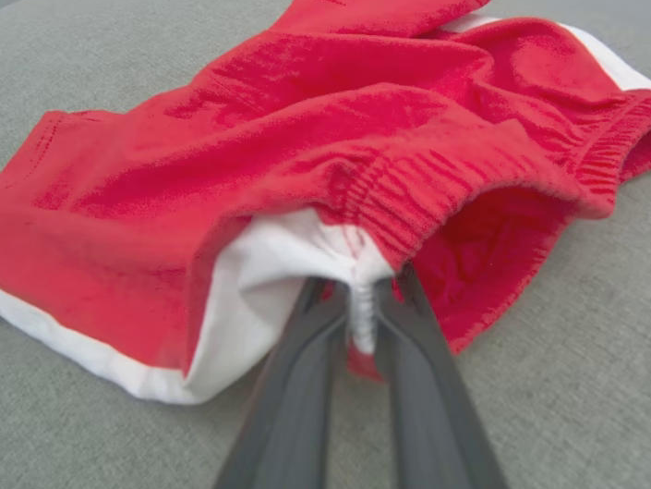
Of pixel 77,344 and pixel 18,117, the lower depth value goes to pixel 77,344.
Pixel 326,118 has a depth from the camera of 18.9 centimeters.
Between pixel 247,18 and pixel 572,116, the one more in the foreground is pixel 572,116.
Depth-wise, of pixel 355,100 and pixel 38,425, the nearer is pixel 38,425.
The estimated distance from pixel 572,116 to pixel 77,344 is 21.1 centimeters.
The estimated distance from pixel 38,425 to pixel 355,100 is 16.4 centimeters.
